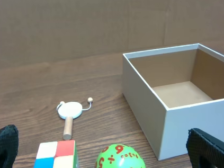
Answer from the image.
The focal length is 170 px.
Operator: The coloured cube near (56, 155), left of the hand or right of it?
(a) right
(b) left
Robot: b
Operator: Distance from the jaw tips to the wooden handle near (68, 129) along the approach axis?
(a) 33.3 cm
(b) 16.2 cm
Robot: b
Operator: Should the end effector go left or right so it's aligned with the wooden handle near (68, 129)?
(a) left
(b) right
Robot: a
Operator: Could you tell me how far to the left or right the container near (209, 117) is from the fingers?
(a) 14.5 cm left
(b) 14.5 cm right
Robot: b
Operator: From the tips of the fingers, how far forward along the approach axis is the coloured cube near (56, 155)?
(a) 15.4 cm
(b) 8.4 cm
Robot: b
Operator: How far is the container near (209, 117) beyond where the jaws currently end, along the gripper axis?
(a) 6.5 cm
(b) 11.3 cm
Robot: b
